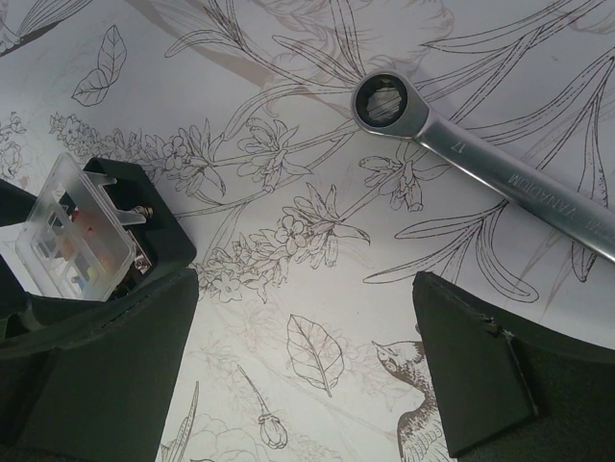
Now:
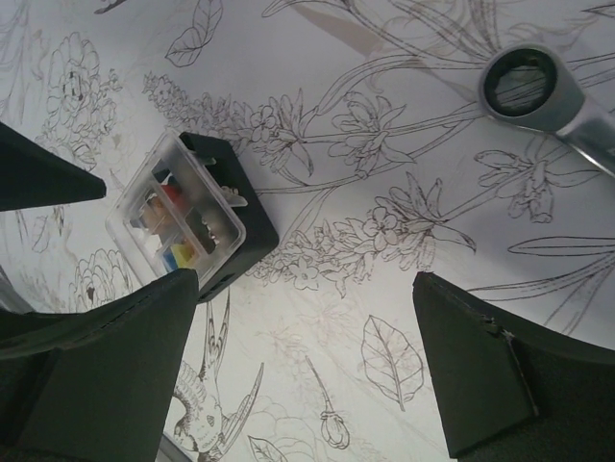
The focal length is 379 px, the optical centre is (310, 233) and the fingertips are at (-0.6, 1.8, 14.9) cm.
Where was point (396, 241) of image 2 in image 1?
[305, 243]
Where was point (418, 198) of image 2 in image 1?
[318, 204]
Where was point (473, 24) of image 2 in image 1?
[343, 57]
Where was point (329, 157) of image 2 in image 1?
[238, 177]
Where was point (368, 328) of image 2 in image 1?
[291, 327]
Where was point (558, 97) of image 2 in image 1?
[410, 110]
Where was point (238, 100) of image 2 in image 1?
[149, 133]
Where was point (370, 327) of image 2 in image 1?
[292, 326]
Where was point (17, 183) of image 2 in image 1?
out of view
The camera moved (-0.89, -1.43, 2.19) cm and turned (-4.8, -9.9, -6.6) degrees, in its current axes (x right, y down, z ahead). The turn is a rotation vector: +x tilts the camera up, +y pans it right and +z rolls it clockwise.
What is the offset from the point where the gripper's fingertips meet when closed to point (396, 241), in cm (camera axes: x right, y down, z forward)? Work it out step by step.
Same point in image 1: (305, 243)
Lens distortion: small
Corrected for the turn = (305, 243) rotated by (4.8, 9.9, 6.6) degrees = (372, 214)
Parallax in y = 214 - 241 = -27 px
Pixels from centre = 214 - 233 = -19 px
Depth = (focal length · move down - pixels from centre · move ahead) / parallax = (379 · (-1.43) - (-19) · 2.19) / (-27) = (-541.97 - (-41.61)) / (-27) = -500.36 / (-27) = 18.5 cm
Right of the camera = (x - centre x) · depth / focal length = (396 - 310) · 18.5 / 379 = 4.2 cm
Down from the camera = (y - centre y) · depth / focal length = (241 - 233) · 18.5 / 379 = 0.4 cm
Offset = (right, down, depth) - fingertips = (4.2, 0.4, 18.5) - (-0.6, 1.8, 14.9) = (4.8, -1.4, 3.6) cm
Is that point where the fingertips would close? no
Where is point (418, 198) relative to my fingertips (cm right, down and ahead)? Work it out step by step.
Same point in image 1: (318, 204)
Lens distortion: small
Corrected for the turn = (318, 204) rotated by (4.8, 9.9, 6.6) degrees = (390, 176)
Parallax in x = 390 - 418 = -28 px
Pixels from centre = 390 - 310 = 80 px
Depth = (focal length · move right - pixels from centre · move ahead) / parallax = (379 · (-0.89) - 80 · 2.19) / (-28) = (-337.31 - 175.2) / (-28) = -512.51 / (-28) = 18.3 cm
Right of the camera = (x - centre x) · depth / focal length = (418 - 310) · 18.3 / 379 = 5.2 cm
Down from the camera = (y - centre y) · depth / focal length = (198 - 233) · 18.3 / 379 = -1.7 cm
Offset = (right, down, depth) - fingertips = (5.2, -1.7, 18.3) - (-0.6, 1.8, 14.9) = (5.8, -3.5, 3.4) cm
Is that point where the fingertips would close? no
